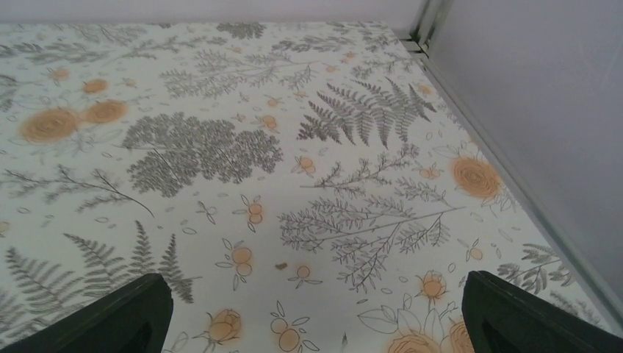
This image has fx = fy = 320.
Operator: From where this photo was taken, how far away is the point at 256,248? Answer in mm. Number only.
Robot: 215
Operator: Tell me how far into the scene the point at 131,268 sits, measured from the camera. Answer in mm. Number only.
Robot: 197
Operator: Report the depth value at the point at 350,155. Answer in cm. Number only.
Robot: 27.8
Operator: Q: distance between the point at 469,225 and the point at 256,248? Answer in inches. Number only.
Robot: 6.6
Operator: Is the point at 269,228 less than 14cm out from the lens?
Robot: nope
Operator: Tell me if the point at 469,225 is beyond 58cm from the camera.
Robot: nope
